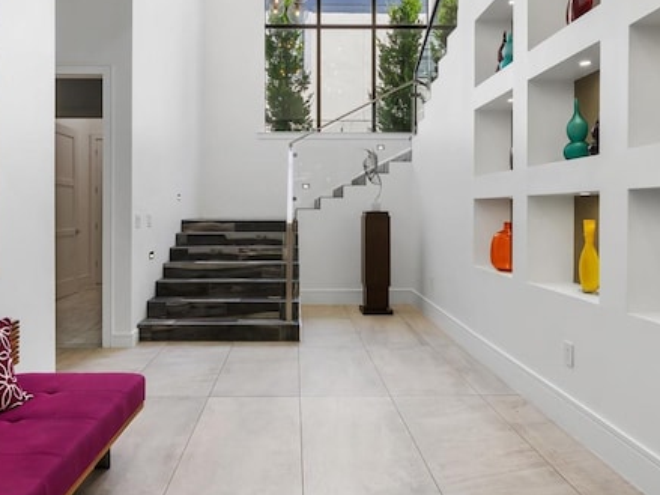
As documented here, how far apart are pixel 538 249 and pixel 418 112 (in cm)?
386

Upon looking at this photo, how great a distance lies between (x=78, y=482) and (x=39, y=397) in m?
0.57

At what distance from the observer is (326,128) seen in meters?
7.45

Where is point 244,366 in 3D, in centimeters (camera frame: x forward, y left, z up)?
(428, 68, -93)

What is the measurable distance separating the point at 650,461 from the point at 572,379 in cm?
68

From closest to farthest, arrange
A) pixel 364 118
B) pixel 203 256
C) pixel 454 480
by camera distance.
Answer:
pixel 454 480 → pixel 203 256 → pixel 364 118

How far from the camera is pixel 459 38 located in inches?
202

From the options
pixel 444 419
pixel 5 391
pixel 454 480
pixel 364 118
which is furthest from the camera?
pixel 364 118

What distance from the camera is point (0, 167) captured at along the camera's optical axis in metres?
2.50

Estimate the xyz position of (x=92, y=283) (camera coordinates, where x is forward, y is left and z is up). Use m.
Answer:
(8.21, 3.67, -0.55)

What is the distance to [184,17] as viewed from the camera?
6.54m

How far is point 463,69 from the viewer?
4988 millimetres

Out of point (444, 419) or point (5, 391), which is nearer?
point (5, 391)

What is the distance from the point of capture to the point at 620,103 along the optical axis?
2.59m

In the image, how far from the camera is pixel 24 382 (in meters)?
2.43

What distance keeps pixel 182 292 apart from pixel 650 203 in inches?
171

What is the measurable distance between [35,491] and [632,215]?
2.57 m

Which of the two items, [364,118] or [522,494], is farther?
[364,118]

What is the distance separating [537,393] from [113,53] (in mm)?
4264

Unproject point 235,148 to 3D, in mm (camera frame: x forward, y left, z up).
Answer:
(7752, 1385, 1449)

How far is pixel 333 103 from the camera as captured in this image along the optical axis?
8.48 m

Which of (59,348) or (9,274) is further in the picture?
(59,348)

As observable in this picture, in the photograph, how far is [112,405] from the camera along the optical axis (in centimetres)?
223
